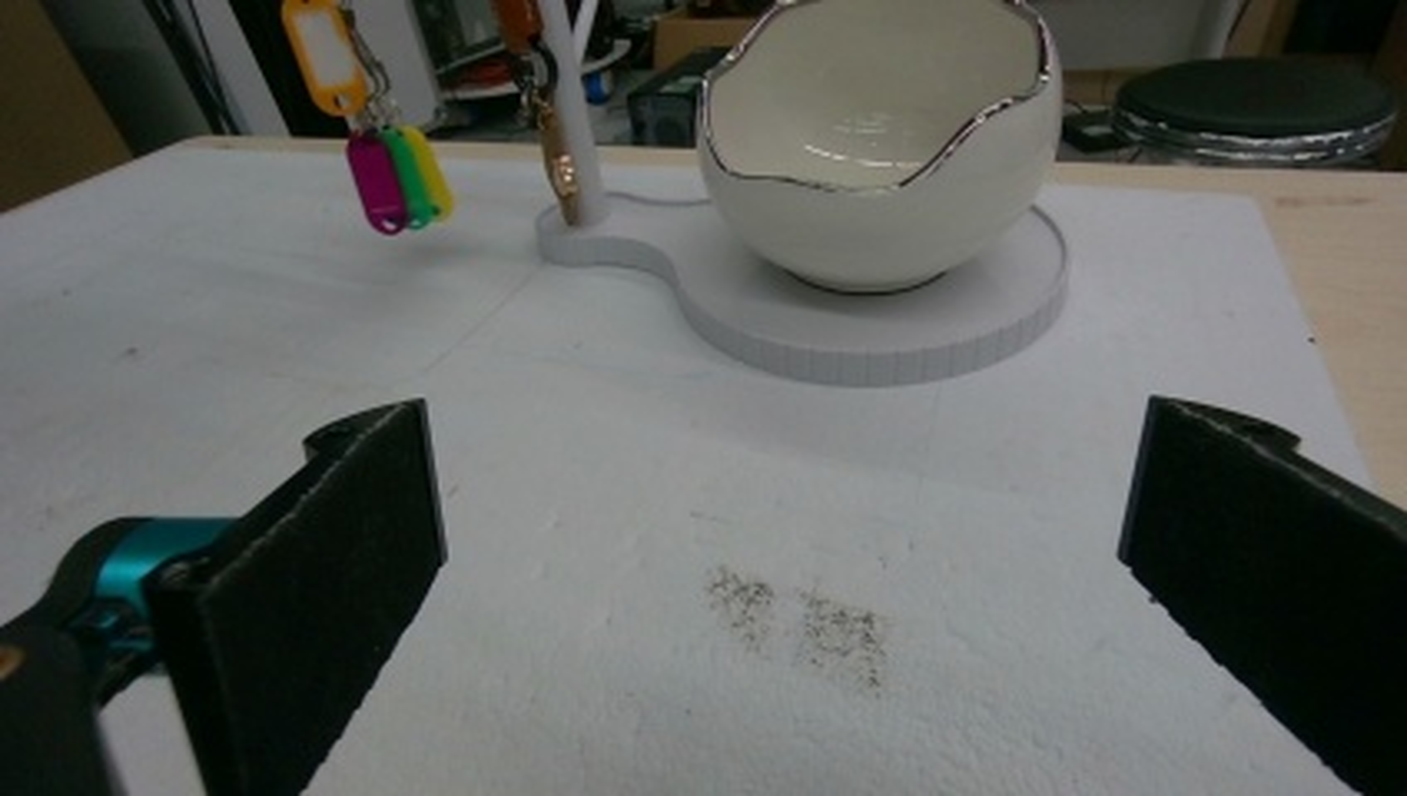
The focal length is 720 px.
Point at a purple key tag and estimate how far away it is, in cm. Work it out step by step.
Position in the image: (370, 157)
Endpoints: (363, 134), (392, 233)
Apparent span = sqrt((392 - 363)**2 + (233 - 134)**2) = 103 px
Real span ~ 4.7 cm
Distance = focal length * real span / apparent span = 720 * 4.7 / 103 = 32.9 cm
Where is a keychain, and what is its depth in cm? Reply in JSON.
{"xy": [403, 190], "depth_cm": 34.8}
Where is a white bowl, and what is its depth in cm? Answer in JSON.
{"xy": [881, 114], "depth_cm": 31.4}
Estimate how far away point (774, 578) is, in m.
0.203
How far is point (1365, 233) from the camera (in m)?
0.333
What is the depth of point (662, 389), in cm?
27.6
